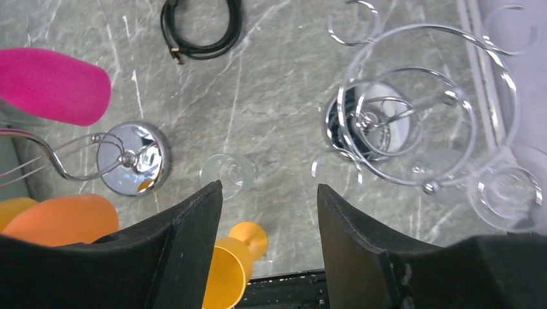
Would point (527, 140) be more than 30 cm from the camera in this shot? yes
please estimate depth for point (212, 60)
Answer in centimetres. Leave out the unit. 52.7
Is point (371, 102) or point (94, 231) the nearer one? point (94, 231)
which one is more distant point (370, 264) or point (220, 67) point (220, 67)
